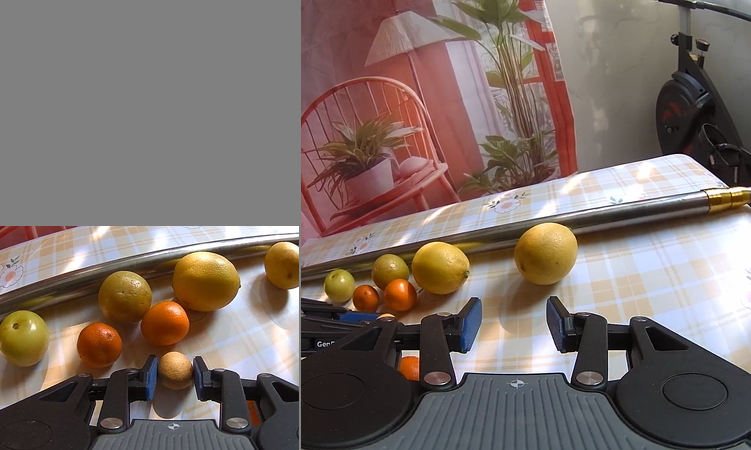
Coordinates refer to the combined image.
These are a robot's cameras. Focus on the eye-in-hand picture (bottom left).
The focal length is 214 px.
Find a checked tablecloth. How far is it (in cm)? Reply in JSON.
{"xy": [278, 339], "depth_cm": 19.6}
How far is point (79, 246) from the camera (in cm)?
25.1
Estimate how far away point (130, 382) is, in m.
0.100
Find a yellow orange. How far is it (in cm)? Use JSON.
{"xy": [286, 265], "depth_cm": 20.3}
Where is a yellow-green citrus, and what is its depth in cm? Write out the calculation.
Position in the image: (125, 296)
Edges: (99, 290), (151, 303)
Size in the image = sqrt((151 - 99)^2 + (303 - 290)^2) = 54 px
True size ≈ 4.4 cm
Distance = focal length * true size / size in the image = 214 * 4.4 / 54 = 17.4 cm
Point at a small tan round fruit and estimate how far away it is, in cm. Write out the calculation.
Position in the image: (175, 373)
Edges: (175, 351), (175, 390)
Size in the image = 390 - 351 = 39 px
True size ≈ 2.7 cm
Distance = focal length * true size / size in the image = 214 * 2.7 / 39 = 14.8 cm
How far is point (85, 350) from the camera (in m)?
0.145
